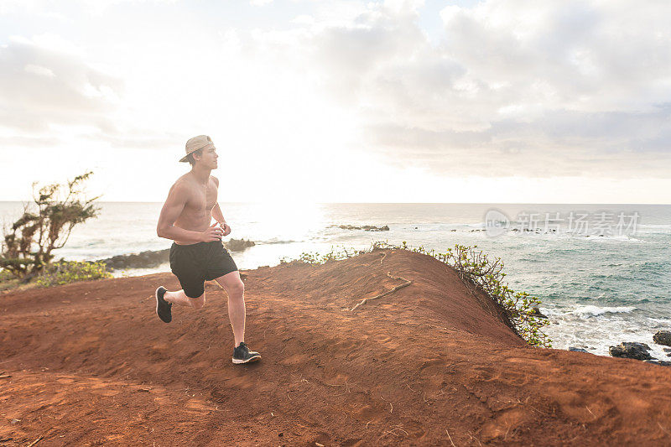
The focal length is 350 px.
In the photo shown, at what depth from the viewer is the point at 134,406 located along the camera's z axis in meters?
3.06

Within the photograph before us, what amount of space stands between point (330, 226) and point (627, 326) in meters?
41.5

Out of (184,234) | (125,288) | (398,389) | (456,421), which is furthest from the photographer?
(125,288)

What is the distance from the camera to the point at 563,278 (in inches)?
681

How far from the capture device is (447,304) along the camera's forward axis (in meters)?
5.90

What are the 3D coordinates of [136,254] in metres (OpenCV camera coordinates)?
(-14.16, 2.21, 24.67)

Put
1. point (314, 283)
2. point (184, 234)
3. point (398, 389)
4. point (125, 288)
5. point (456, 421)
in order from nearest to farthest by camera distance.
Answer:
point (456, 421)
point (398, 389)
point (184, 234)
point (314, 283)
point (125, 288)

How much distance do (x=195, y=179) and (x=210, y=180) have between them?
1.03ft

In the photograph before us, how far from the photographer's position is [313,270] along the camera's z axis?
994 centimetres

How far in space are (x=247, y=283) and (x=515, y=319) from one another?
6.96 m

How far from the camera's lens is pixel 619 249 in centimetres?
2708

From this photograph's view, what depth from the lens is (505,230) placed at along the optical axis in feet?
152

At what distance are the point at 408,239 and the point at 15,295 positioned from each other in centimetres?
2626

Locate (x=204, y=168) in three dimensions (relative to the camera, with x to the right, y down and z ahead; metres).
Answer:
(-1.41, -0.59, 3.73)

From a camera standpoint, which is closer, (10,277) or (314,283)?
(314,283)

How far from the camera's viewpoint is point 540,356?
3082mm

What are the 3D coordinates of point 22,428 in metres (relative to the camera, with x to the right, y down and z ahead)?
(-2.38, 1.56, 2.64)

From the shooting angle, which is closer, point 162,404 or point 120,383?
point 162,404

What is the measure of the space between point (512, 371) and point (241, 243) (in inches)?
1058

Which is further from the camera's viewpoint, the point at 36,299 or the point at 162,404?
the point at 36,299

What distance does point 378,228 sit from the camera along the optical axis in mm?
46500

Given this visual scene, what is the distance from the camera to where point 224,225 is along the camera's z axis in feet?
12.3

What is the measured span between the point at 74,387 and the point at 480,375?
3967 mm
